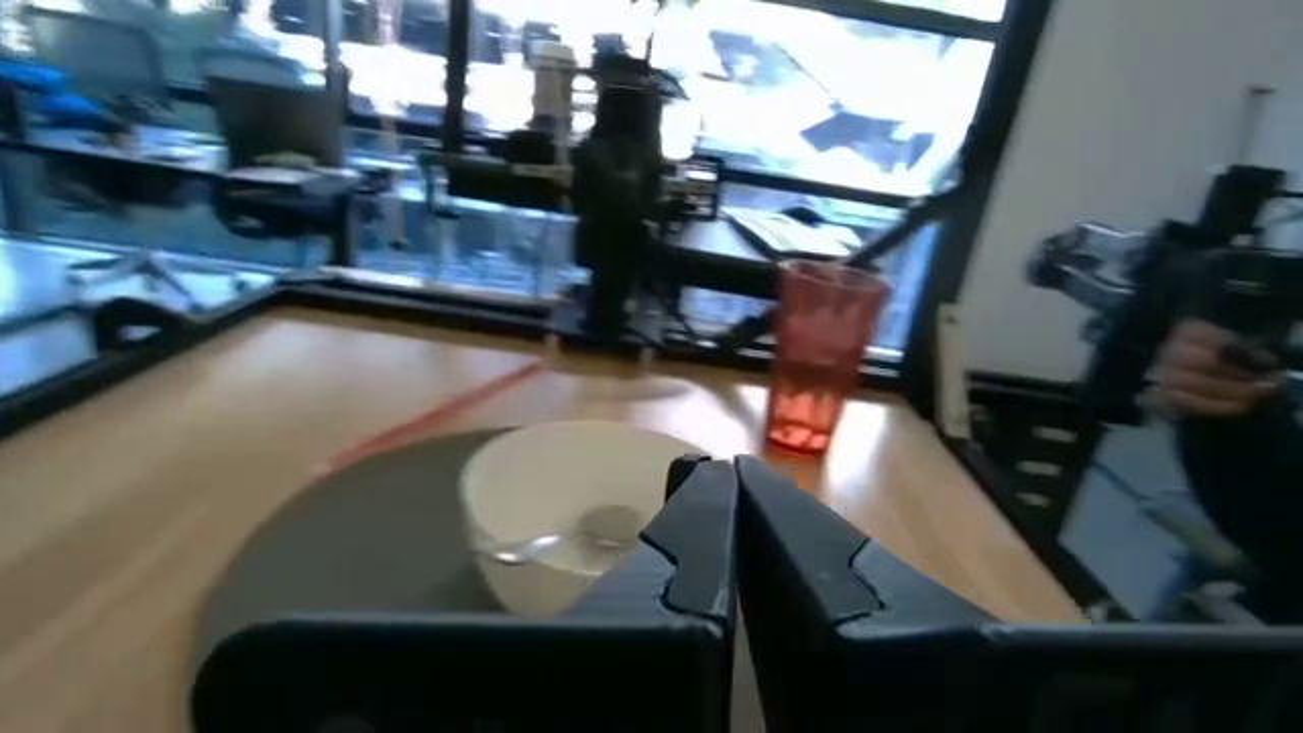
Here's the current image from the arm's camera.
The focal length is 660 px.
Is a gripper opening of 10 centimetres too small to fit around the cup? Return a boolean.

False

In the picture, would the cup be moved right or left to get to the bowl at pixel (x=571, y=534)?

Left

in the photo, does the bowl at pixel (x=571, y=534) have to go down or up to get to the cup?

Up

